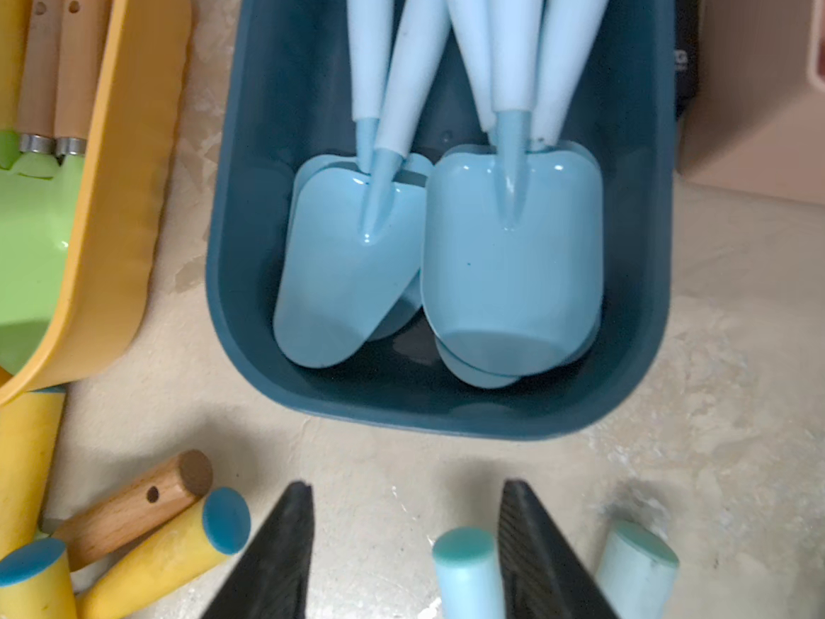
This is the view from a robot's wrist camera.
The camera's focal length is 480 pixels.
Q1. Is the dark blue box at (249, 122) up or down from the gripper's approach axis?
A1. up

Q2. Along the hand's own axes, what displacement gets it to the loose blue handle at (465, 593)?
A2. 2.1 cm to the right, 9.8 cm down, 4.3 cm forward

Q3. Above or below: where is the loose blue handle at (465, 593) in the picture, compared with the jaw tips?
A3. below

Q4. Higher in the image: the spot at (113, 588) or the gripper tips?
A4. the gripper tips

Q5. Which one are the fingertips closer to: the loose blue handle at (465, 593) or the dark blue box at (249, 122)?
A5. loose blue handle

